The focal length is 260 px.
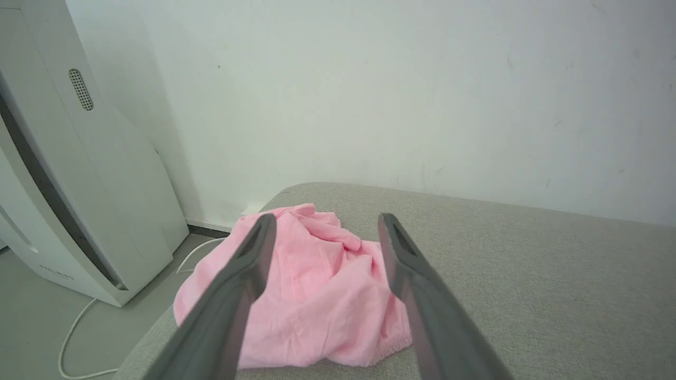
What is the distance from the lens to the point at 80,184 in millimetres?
549

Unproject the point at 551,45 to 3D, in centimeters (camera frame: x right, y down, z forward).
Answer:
(38.2, -24.4, 44.7)

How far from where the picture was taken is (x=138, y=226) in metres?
0.710

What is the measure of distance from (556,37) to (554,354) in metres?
0.502

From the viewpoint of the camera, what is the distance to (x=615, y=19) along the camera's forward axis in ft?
1.321

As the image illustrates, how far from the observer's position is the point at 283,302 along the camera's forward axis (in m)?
0.239

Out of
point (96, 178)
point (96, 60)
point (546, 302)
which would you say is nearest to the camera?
point (546, 302)

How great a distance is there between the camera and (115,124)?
608 millimetres

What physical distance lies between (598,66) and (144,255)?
1.147 m

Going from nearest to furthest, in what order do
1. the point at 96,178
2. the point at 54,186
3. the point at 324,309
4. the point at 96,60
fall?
the point at 324,309 < the point at 54,186 < the point at 96,178 < the point at 96,60

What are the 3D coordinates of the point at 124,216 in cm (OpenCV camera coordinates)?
(-55.0, 8.9, 66.5)

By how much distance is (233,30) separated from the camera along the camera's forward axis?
1.947 feet

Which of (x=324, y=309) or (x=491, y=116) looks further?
(x=491, y=116)

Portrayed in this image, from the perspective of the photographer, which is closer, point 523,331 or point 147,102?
point 523,331

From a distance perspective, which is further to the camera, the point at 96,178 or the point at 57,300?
the point at 57,300

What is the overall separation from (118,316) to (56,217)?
34.4 cm

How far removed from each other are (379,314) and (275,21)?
1.964ft

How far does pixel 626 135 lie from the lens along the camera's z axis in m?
0.474

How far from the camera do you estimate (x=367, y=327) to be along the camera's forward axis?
0.676ft

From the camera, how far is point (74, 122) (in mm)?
519

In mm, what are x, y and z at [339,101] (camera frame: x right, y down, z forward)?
(8, -188, 606)

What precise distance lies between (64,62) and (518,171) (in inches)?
37.72

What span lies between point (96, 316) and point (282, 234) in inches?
32.35
